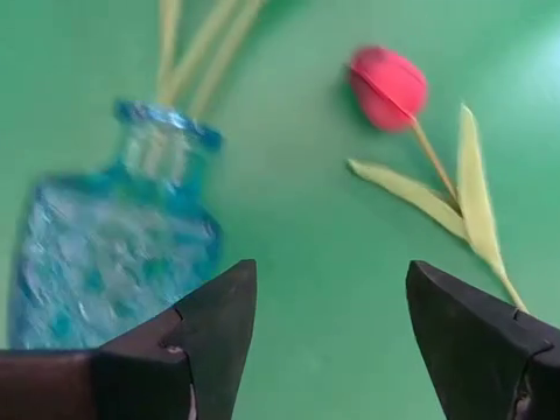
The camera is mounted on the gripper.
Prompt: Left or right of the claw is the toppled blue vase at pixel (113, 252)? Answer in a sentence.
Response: In this image, the toppled blue vase at pixel (113, 252) sits on the gripper's left.

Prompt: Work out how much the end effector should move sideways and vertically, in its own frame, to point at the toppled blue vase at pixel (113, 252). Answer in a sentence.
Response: To center the toppled blue vase at pixel (113, 252) on the tool axis, the gripper moves 10.6 centimetres left and 3.0 centimetres down.

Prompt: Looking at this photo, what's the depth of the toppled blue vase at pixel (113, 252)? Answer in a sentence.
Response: The range from the camera to the toppled blue vase at pixel (113, 252) is 19.4 centimetres.

